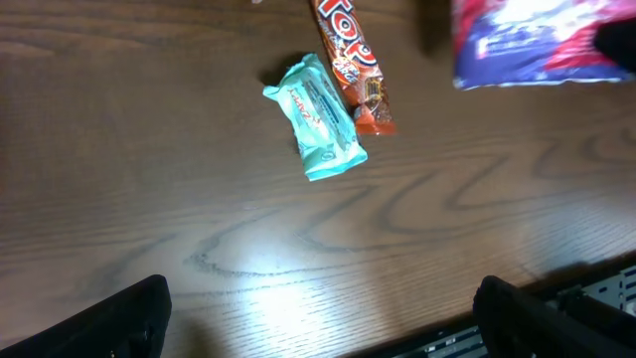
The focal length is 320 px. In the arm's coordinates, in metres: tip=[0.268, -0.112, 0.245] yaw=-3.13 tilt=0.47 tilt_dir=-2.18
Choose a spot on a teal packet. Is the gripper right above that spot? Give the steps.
Teal packet: at (332, 150)
Where the gripper would land: (249, 191)
Error right in the image ≈ 0.077 m
Error up in the image ≈ 0.044 m
Image right, in the arm's axes = (cos(yaw), sin(yaw)) = (cos(-3.13), sin(-3.13)) = (-1.000, -0.012)
Image up, in the arm's axes = (-sin(yaw), cos(yaw)) = (0.012, -1.000)
Move = error right × image right + error up × image up = 0.077 × (-1.000, -0.012) + 0.044 × (0.012, -1.000) = (-0.076, -0.045) m
Goal = tip + move = (0.268, -0.112) + (-0.076, -0.045) = (0.192, -0.157) m
Distance to move = √((-0.076)² + (-0.045)²) = 0.088 m
Lined up (within 0.02 m)? 0.088 ≥ 0.02, so no
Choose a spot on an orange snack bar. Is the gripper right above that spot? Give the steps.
Orange snack bar: at (354, 63)
Where the gripper would land: (249, 191)
Error right in the image ≈ 0.105 m
Error up in the image ≈ 0.135 m
Image right, in the arm's axes = (cos(yaw), sin(yaw)) = (cos(-3.13), sin(-3.13)) = (-1.000, -0.012)
Image up, in the arm's axes = (-sin(yaw), cos(yaw)) = (0.012, -1.000)
Move = error right × image right + error up × image up = 0.105 × (-1.000, -0.012) + 0.135 × (0.012, -1.000) = (-0.103, -0.136) m
Goal = tip + move = (0.268, -0.112) + (-0.103, -0.136) = (0.165, -0.248) m
Distance to move = √((-0.103)² + (-0.136)²) = 0.171 m
Lined up (within 0.02 m)? 0.171 ≥ 0.02, so no
